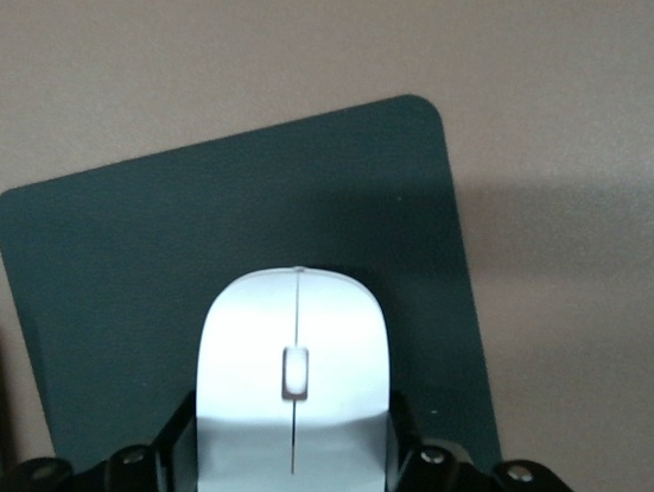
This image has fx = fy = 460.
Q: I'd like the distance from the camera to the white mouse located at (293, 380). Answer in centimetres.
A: 13.4
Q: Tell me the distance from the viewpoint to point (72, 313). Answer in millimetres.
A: 167
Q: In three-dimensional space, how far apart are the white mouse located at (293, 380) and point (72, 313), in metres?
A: 0.091
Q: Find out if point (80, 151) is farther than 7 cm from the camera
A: yep
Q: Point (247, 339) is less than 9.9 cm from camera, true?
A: nope
